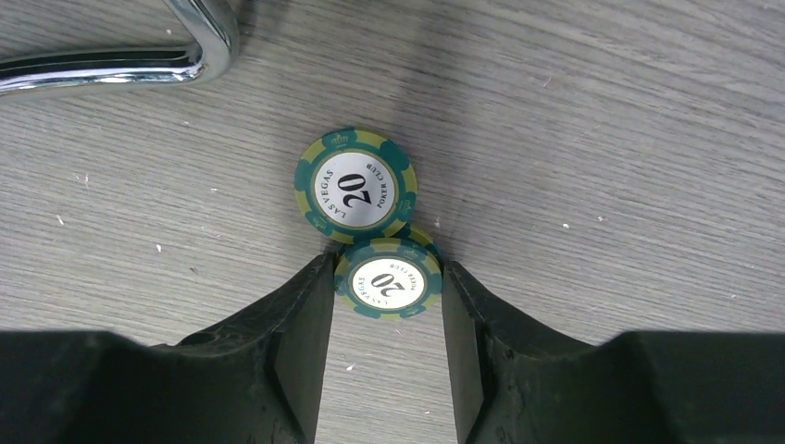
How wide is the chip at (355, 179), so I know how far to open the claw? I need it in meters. ~0.039 m
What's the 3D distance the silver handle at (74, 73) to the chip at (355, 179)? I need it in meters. ~0.081 m
